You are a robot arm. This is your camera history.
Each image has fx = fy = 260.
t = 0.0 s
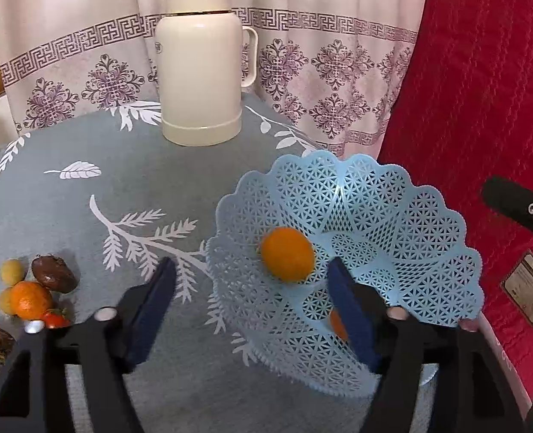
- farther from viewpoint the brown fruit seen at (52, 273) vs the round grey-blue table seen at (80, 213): The round grey-blue table.
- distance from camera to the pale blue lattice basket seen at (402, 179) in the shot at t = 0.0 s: 9.2 inches.
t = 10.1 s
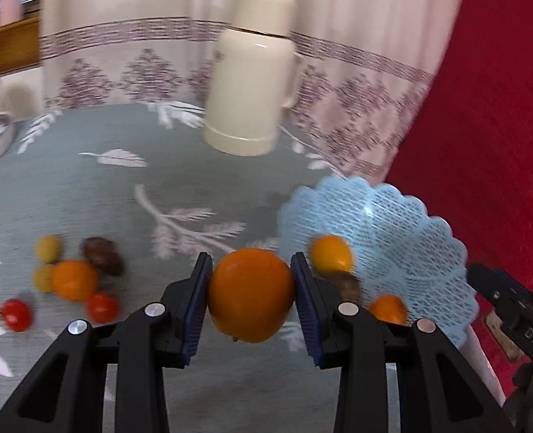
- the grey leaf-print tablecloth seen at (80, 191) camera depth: 10.1 inches.
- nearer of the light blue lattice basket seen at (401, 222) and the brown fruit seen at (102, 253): The brown fruit.
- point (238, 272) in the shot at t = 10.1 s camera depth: 4.0 inches.
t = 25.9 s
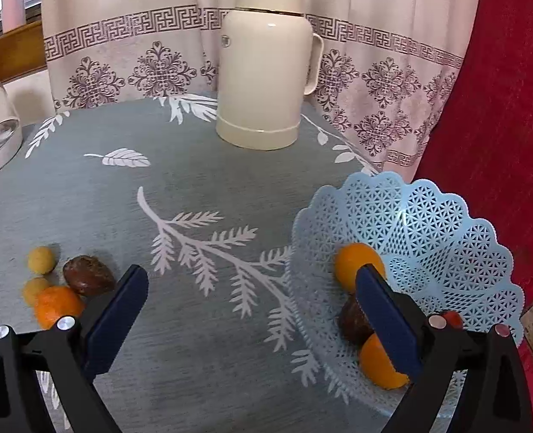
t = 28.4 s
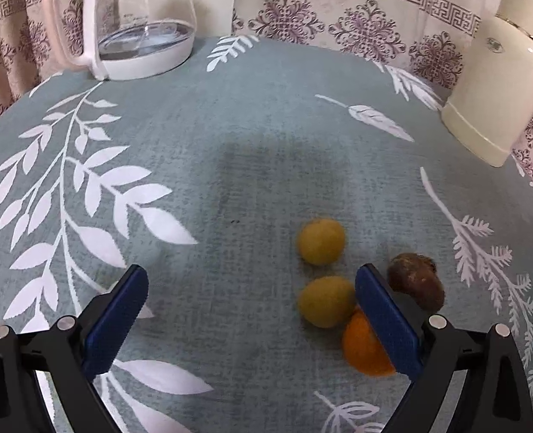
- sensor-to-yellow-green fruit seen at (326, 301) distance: 4.5 inches.
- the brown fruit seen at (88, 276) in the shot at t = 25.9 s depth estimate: 6.2 inches.
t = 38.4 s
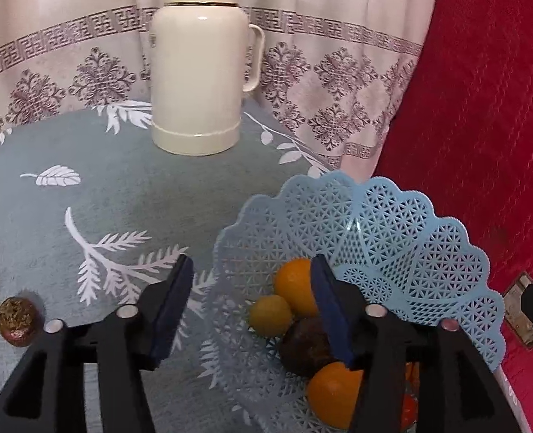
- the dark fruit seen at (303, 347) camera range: 5.3 inches.
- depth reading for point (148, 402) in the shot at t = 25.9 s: 5.0 inches.
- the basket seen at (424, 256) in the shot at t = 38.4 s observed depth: 8.0 inches.
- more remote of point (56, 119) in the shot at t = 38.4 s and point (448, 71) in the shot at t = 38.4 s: Point (448, 71) in the shot at t = 38.4 s.
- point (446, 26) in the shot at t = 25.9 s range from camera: 20.9 inches.
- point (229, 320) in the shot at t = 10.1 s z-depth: 3.9 inches.
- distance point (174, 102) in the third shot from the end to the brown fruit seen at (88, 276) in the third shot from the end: 14.0 inches.
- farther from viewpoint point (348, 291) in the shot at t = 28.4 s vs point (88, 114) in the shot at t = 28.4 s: Point (88, 114) in the shot at t = 28.4 s.
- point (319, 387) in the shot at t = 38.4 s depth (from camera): 4.4 inches.
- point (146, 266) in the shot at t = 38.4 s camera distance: 7.5 inches.
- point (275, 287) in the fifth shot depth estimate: 6.7 inches.
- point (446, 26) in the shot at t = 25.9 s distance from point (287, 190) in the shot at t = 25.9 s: 33.0 inches.
